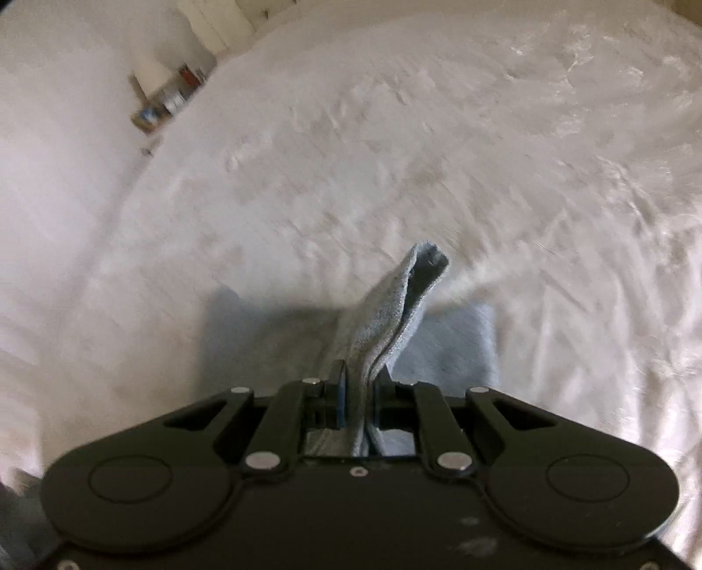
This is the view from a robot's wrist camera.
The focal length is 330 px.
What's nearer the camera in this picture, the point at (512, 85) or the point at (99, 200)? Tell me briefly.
Going with the point at (512, 85).
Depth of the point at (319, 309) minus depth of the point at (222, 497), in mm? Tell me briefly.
Around 279 millimetres deeper.
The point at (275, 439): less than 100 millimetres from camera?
Yes.
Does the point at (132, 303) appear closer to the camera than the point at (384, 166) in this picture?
No.
